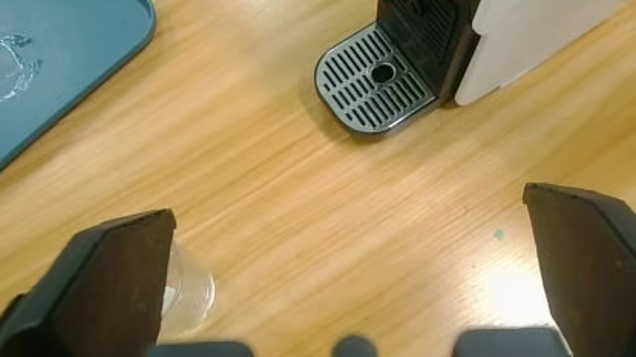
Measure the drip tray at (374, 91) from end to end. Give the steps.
Real size ~ 8.4 cm
Edge pixels: (336, 44), (400, 124)
Size in pixels = sqrt((400 - 336)**2 + (124 - 44)**2) = 102 px
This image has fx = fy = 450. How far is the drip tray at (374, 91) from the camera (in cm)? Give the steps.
Distance from the camera = focal length * real size / size in pixels = 450 * 8.4 / 102 = 37.1 cm
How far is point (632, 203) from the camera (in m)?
0.369
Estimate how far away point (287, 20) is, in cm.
39.6
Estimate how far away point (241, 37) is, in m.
0.391
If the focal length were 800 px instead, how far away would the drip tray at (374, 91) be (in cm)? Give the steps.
Distance from the camera = focal length * real size / size in pixels = 800 * 8.4 / 102 = 65.9 cm
